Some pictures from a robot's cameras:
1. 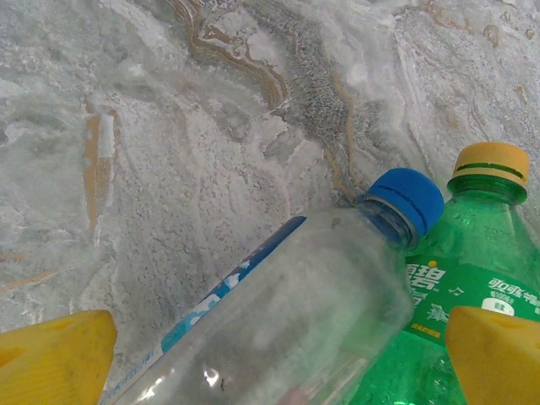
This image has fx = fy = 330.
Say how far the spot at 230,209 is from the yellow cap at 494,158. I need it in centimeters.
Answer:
~12.1 centimetres.
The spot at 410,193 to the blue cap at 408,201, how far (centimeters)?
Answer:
~0.3 centimetres.
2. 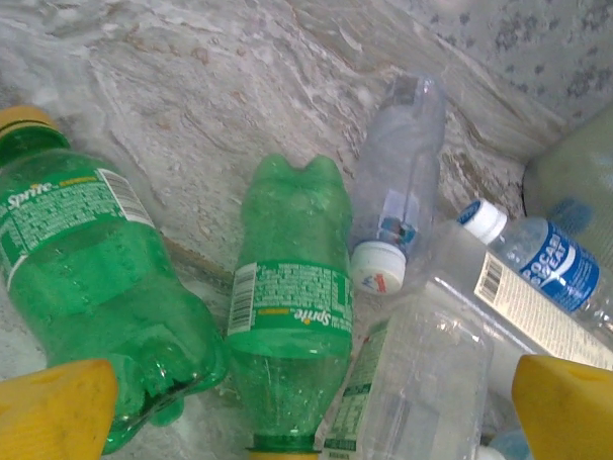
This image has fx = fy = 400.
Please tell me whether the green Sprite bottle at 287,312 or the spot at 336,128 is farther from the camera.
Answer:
The spot at 336,128.
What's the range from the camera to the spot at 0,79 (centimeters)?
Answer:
~22.1 centimetres.
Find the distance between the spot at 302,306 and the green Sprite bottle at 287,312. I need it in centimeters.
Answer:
~0.7 centimetres.
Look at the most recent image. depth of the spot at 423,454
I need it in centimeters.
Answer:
~17.7 centimetres.
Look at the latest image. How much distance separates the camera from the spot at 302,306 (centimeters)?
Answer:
~16.7 centimetres.
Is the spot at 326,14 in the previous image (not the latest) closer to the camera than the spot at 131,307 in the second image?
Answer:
No.
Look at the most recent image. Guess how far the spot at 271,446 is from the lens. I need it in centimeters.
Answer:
~16.0 centimetres.
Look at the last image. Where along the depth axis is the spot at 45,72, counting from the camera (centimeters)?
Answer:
~23.4 centimetres.
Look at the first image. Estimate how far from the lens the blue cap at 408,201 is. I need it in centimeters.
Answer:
~13.2 centimetres.
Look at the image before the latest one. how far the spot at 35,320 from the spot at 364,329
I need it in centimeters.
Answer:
~12.5 centimetres.
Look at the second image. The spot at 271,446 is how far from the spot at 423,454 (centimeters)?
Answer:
~7.0 centimetres.
